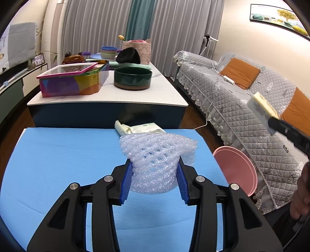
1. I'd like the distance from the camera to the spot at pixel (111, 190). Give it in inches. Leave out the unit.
2.6
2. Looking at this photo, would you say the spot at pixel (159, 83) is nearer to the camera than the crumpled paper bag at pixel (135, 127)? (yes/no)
No
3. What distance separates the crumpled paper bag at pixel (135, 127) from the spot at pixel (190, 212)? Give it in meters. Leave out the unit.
0.243
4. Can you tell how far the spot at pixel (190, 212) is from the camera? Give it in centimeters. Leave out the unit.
20.8
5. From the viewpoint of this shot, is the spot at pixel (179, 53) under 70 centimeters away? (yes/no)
No
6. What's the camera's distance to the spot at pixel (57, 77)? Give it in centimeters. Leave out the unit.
25.2
